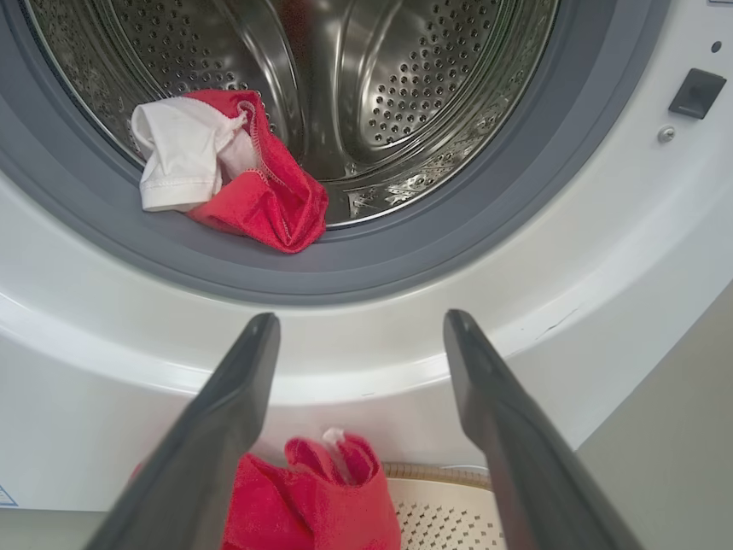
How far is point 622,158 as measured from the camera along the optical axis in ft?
0.749

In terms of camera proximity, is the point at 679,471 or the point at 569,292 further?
the point at 679,471

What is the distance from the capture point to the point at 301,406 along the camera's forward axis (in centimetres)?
30.4

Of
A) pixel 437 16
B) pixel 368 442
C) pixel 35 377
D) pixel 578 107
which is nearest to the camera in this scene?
pixel 578 107

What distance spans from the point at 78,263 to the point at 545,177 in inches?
10.58

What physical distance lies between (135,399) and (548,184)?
300 mm

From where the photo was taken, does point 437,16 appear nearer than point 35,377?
No

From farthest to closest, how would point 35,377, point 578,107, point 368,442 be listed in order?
1. point 368,442
2. point 35,377
3. point 578,107

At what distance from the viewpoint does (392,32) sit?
1.605ft

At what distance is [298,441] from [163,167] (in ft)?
0.723

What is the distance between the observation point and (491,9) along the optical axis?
487 mm

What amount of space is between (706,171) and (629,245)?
55 millimetres

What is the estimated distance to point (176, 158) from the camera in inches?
10.45

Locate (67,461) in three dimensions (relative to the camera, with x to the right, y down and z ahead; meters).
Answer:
(-0.245, 0.153, 0.325)

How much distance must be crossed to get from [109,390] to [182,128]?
18.3 cm

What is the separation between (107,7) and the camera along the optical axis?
0.466 meters

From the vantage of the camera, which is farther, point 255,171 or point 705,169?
point 255,171

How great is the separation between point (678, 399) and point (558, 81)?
74.9 centimetres

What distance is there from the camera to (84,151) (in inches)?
9.28

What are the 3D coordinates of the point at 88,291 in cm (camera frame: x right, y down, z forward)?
(-16.8, 1.0, 24.5)

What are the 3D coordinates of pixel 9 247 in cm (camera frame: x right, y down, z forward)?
(-19.8, -1.6, 22.2)

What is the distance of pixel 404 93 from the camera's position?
0.540 metres

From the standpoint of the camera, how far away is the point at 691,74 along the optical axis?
0.202 meters
